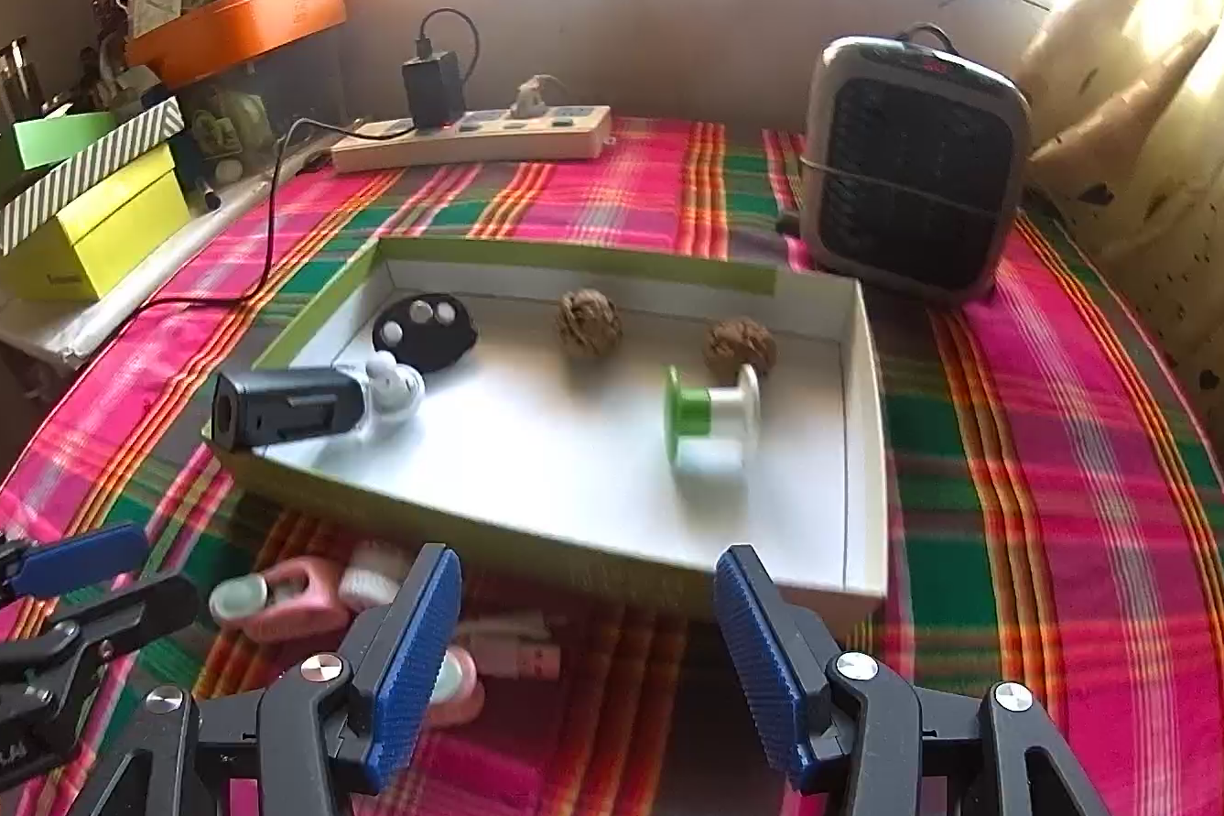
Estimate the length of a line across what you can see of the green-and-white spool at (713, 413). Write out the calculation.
Physical size ~ 3.2 cm
Edge pixels: (665, 415), (759, 413)
Size in the image = sqrt((759 - 665)**2 + (415 - 413)**2) = 94 px
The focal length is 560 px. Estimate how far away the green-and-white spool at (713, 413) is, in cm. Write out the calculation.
Distance = focal length * physical size / size in the image = 560 * 3.2 / 94 = 19.1 cm
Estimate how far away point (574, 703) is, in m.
0.15
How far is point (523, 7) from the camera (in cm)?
48.5
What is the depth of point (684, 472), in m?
0.20
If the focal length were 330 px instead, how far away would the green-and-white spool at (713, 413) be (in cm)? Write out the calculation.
Distance = focal length * physical size / size in the image = 330 * 3.2 / 94 = 11.2 cm
